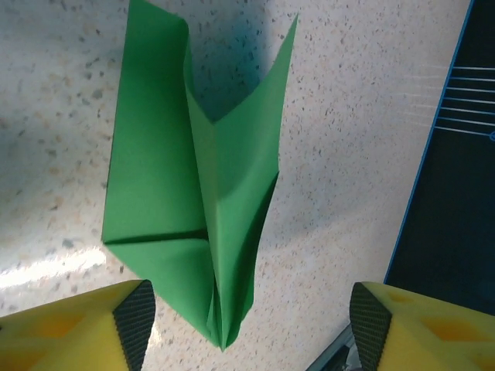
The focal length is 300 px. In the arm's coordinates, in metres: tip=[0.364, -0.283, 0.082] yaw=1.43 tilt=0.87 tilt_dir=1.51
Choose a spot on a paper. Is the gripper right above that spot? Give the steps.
Paper: pixel (194, 194)
Where the gripper would land: (133, 220)
Offset right in the picture ≈ 0.034 m
Offset up in the picture ≈ 0.002 m
Picture right, in the arm's axes = (cos(yaw), sin(yaw)) = (cos(1.43), sin(1.43)) = (0.140, 0.990)
Picture up, in the arm's axes = (-sin(yaw), cos(yaw)) = (-0.990, 0.140)
Move = offset right × picture right + offset up × picture up = 0.034 × (0.140, 0.990) + 0.002 × (-0.990, 0.140) = (0.003, 0.034) m
Goal = tip + move = (0.364, -0.283) + (0.003, 0.034) = (0.367, -0.249) m
Length of the move = √(0.003² + 0.034²) = 0.034 m
Lined up (within 0.02 m)? 0.034 ≥ 0.02, so no
